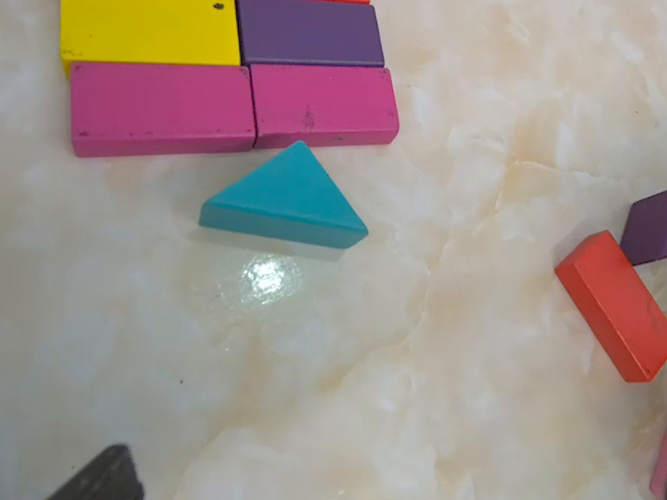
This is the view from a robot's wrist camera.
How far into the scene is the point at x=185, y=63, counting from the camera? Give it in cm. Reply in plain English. Along the camera's viewing axis, the point at x=185, y=63 is 20.4 cm out.
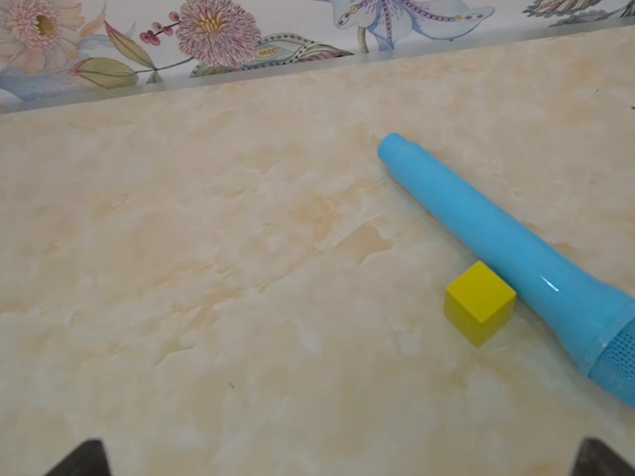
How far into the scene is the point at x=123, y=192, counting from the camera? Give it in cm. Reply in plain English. Along the camera's viewing axis, the point at x=123, y=192 is 43.0 cm out.
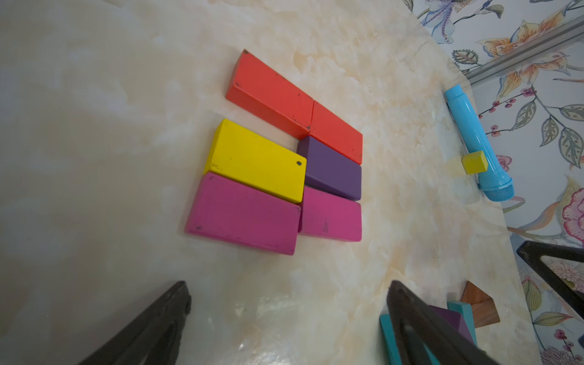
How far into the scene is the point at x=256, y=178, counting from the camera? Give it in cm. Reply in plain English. Along the camera's viewing axis, the point at x=256, y=178 is 11.5 cm out.
